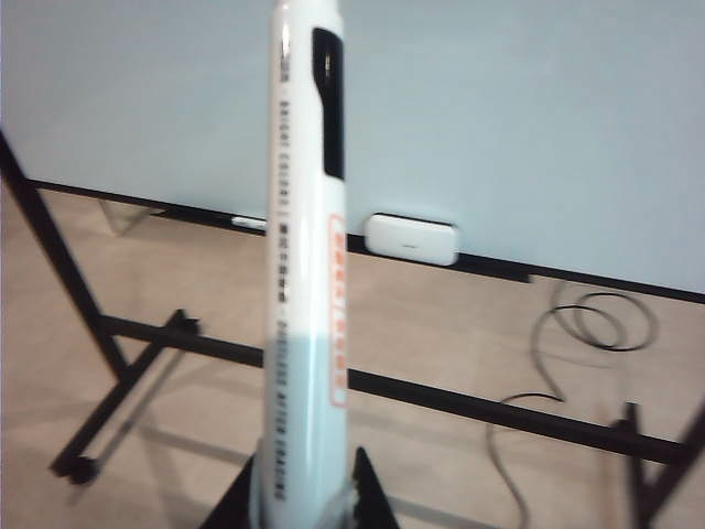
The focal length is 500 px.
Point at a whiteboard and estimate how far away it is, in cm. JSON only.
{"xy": [537, 126], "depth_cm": 58.3}
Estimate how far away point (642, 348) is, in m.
1.451
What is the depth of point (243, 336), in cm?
155.2
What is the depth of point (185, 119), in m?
0.732
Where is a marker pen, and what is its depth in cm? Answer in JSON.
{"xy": [302, 474], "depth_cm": 7.9}
